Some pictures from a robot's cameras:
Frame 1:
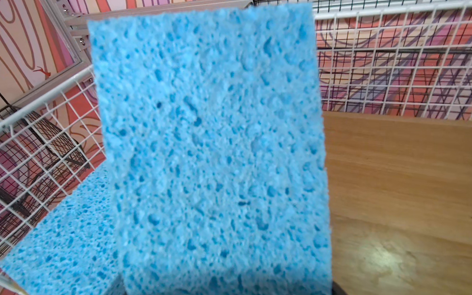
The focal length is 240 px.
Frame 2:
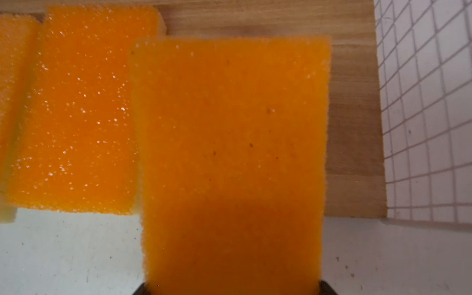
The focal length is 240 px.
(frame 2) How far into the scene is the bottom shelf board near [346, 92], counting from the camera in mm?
147 mm.
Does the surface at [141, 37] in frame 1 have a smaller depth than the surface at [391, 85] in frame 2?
Yep.
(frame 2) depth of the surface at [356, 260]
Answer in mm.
140 mm.
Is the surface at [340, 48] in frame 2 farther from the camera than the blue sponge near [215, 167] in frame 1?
Yep.
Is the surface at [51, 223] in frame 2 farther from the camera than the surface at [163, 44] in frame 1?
Yep.
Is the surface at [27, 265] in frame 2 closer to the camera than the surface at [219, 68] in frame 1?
Nope.
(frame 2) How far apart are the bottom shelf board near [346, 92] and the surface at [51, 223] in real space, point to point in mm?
201 mm.
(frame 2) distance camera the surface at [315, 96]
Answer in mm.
81 mm.
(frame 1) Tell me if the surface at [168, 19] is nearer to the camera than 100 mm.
Yep.
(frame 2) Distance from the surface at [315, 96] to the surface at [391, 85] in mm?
80 mm.
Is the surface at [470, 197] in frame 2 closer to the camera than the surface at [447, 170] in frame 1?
Yep.
